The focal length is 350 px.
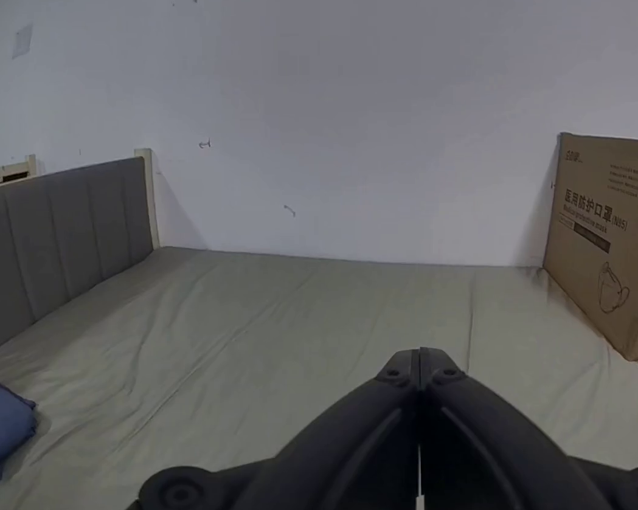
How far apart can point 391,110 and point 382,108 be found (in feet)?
0.100

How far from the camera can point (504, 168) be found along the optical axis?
0.990 meters

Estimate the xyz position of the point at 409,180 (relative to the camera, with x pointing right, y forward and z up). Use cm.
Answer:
(29.1, 107.6, 24.3)

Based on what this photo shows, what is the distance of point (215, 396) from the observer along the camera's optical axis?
590 millimetres

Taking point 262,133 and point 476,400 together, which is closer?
point 476,400

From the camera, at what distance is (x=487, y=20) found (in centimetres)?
82.9

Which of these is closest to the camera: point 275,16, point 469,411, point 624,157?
point 469,411

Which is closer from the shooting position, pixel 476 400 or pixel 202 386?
pixel 476 400

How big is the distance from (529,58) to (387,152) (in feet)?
1.908

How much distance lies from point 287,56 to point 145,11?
2.263 ft

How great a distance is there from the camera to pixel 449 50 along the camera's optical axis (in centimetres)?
90.0

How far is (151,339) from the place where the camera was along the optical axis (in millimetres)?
744

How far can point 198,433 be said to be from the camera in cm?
50.5

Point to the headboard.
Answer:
(20, 251)

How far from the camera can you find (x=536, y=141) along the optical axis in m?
0.932

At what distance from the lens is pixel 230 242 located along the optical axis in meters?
1.293

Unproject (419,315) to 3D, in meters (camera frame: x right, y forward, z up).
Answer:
(0.243, 0.829, -0.154)

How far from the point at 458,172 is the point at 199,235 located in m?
0.976
